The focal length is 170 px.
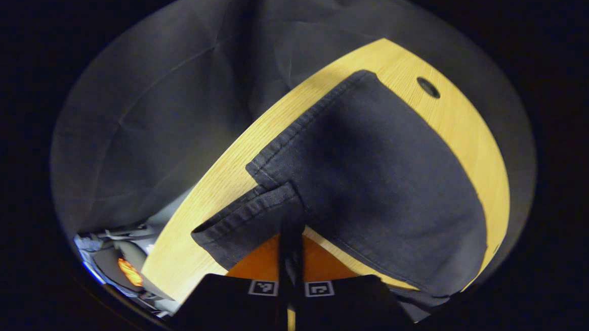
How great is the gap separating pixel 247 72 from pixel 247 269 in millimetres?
584

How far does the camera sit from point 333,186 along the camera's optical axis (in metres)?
0.15

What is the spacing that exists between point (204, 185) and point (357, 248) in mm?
176

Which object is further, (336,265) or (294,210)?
(294,210)

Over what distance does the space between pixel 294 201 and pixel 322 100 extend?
0.12 meters

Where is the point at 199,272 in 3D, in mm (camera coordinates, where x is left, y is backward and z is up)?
(118, -131, -150)

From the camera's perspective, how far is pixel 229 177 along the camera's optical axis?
150 mm

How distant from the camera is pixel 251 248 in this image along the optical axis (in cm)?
13.3

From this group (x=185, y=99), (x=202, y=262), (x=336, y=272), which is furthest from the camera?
(x=185, y=99)

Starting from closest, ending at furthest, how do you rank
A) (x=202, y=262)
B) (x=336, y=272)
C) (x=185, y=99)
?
(x=336, y=272), (x=202, y=262), (x=185, y=99)

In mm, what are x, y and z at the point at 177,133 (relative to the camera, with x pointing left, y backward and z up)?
(412, -454, 133)

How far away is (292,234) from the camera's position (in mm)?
137

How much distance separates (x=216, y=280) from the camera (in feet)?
0.19

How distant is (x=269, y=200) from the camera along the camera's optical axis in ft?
0.47

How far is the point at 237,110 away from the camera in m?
0.60

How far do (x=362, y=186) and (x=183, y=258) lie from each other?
0.23 metres

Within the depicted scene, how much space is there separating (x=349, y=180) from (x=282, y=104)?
0.369 ft

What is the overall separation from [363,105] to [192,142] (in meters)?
0.63

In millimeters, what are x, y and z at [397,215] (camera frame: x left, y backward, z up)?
(-113, -142, -59)

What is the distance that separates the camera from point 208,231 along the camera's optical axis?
0.431ft

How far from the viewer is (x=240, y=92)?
1.701 ft

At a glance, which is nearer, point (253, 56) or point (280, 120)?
point (280, 120)

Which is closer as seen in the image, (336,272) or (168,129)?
(336,272)
